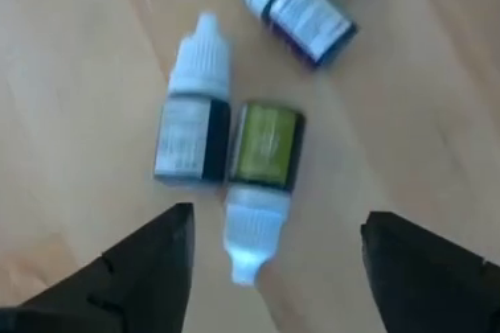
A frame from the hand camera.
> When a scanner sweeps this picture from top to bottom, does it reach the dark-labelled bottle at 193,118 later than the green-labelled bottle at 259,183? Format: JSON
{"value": "no"}
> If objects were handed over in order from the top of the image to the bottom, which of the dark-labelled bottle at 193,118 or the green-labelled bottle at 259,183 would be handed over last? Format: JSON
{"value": "the green-labelled bottle"}
